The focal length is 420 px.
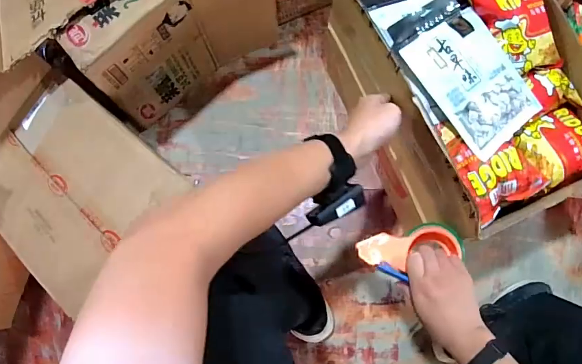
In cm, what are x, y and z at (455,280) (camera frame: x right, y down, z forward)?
(20.9, 12.3, 49.5)

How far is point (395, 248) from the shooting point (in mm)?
545

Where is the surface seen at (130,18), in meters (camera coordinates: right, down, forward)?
(-0.273, -0.281, 0.637)

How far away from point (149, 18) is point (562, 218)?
95.7 centimetres

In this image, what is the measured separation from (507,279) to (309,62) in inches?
26.05

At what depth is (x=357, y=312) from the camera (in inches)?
32.50

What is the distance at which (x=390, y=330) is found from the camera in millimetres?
814

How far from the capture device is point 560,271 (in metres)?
0.812

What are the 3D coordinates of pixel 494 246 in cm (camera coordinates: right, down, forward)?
(44.3, 13.2, 83.8)

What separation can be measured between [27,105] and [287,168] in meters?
0.641

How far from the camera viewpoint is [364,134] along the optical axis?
1.569 feet

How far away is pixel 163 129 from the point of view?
3.067 ft

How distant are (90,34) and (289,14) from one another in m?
0.433

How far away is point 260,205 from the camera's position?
38.8 centimetres

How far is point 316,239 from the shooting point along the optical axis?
863 millimetres

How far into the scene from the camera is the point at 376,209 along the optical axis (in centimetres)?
86.8
